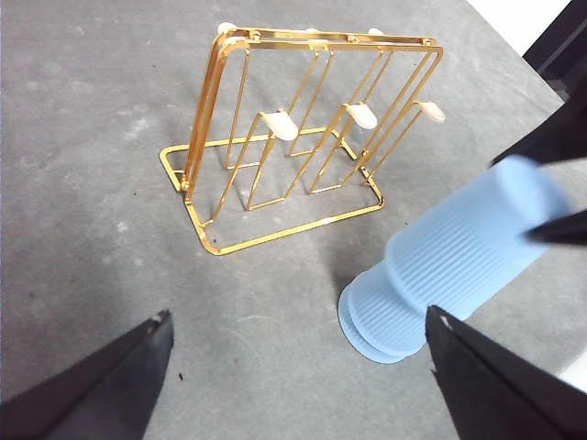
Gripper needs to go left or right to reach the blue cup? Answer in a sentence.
Relative to the gripper, the blue cup is on the right.
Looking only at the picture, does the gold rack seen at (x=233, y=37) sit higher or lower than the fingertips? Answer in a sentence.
The gold rack seen at (x=233, y=37) is higher in the picture.
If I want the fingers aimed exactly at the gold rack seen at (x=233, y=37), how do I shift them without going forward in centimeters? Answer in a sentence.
Getting the TCP in line with the gold rack takes 4.6 centimeters to the left and 8.8 centimeters up.
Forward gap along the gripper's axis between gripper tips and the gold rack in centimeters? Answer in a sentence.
Only counting the approach direction, the gold rack is forward of the fingertip plane by 20.3 centimeters.
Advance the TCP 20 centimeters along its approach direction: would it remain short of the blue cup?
No.
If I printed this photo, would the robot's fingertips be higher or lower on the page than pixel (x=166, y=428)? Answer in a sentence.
The robot's fingertips are higher in the photo.
